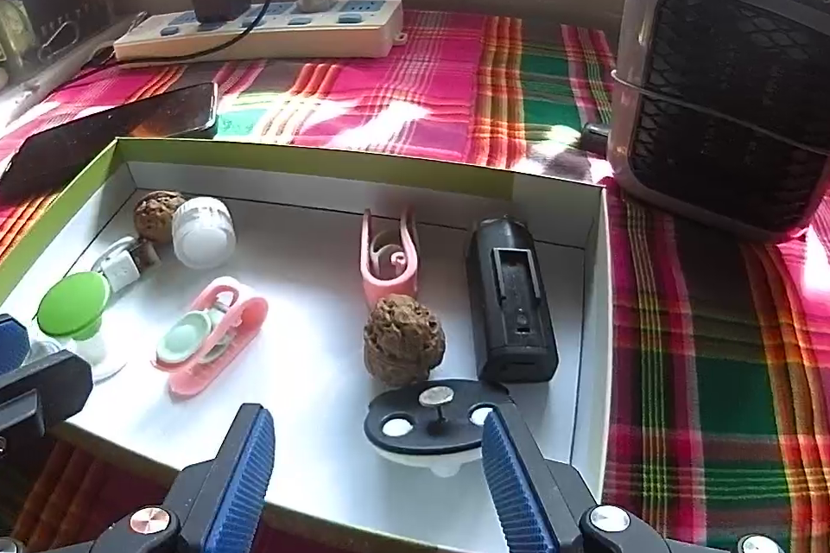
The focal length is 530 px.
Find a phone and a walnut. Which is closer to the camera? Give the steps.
Phone: pixel (58, 154), depth ≈ 30.3 cm
Walnut: pixel (403, 337), depth ≈ 16.5 cm
Compare the depths: 16.5 < 30.3
Answer: walnut
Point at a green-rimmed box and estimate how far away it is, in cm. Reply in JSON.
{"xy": [298, 205], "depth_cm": 24.8}
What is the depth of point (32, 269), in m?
0.209
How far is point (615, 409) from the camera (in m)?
0.171
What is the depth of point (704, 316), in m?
0.193
